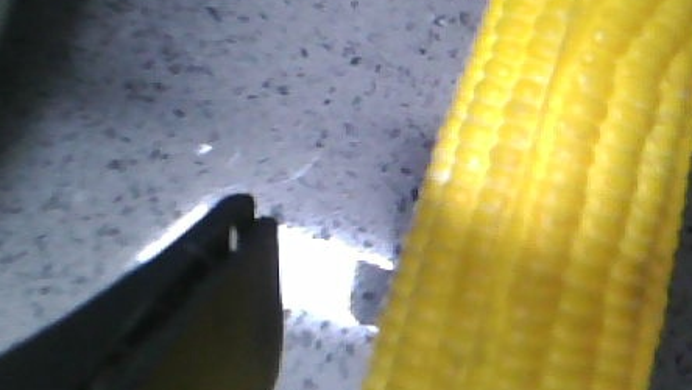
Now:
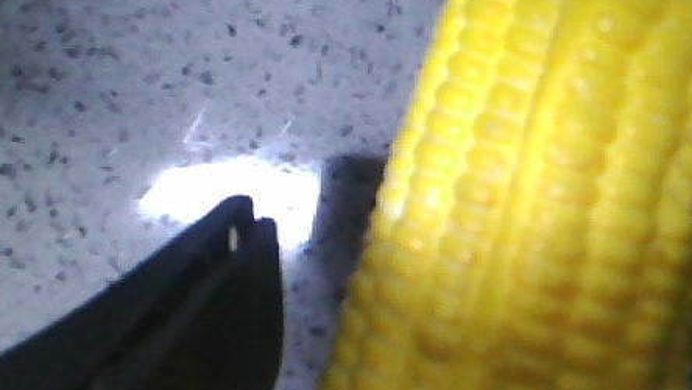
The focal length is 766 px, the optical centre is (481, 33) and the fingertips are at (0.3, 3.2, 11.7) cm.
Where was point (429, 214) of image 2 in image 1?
[470, 175]
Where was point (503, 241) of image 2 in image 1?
[526, 190]
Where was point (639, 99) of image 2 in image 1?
[624, 90]
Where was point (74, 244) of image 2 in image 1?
[169, 225]
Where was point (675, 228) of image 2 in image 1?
[650, 184]
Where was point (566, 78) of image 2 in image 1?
[572, 75]
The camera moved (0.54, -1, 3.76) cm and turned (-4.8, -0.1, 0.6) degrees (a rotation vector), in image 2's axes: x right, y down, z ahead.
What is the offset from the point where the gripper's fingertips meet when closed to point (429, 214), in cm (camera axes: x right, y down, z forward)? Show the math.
Same point in image 1: (470, 175)
Lens distortion: small
With the camera's turn undone = (470, 175) rotated by (4.8, 0.1, -0.6) degrees = (473, 110)
Shift in y = 110 − 214 = -104 px
Pixels from centre = 110 − 33 = 77 px
Depth = (focal length × move down − pixels from centre × move ahead) / shift = (766 × (-1) − 77 × 3.76) / (-104) = (-766 − 289.52) / (-104) = -1055.52 / (-104) = 10.1 cm
Right of the camera = (x − centre x) × depth / focal length = (429 − 481) × 10.1 / 766 = -0.7 cm
Down from the camera = (y − centre y) × depth / focal length = (214 − 33) × 10.1 / 766 = 2.4 cm
From the fingertips = (right, down, depth) − fingertips = (-0.7, 2.4, 10.1) − (0.3, 3.2, 11.7) = (-1.0, -0.8, -1.6) cm
Between the fingers? maybe
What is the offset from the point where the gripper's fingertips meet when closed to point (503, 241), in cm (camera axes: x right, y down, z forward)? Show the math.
Same point in image 1: (526, 190)
Lens distortion: small
With the camera's turn undone = (526, 190) rotated by (4.8, 0.1, -0.6) degrees = (528, 124)
Shift in y = 124 − 241 = -117 px
Pixels from centre = 124 − 33 = 91 px
Depth = (focal length × move down − pixels from centre × move ahead) / shift = (766 × (-1) − 91 × 3.76) / (-117) = (-766 − 342.16) / (-117) = -1108.16 / (-117) = 9.5 cm
Right of the camera = (x − centre x) × depth / focal length = (503 − 481) × 9.5 / 766 = 0.3 cm
Down from the camera = (y − centre y) × depth / focal length = (241 − 33) × 9.5 / 766 = 2.6 cm
From the fingertips = (right, down, depth) − fingertips = (0.3, 2.6, 9.5) − (0.3, 3.2, 11.7) = (0.0, -0.6, -2.2) cm
Between the fingers? maybe
